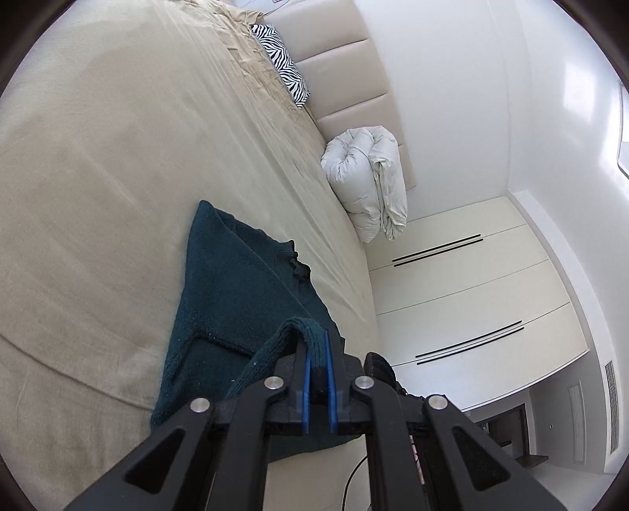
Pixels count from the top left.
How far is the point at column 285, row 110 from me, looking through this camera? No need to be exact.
0.9 m
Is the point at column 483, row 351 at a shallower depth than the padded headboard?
No
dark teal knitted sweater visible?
Yes
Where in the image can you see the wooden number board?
Not in view
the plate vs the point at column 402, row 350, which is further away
No plate visible
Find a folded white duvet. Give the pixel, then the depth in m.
column 365, row 184, 1.2 m
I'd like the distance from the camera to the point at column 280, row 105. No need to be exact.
0.8 m
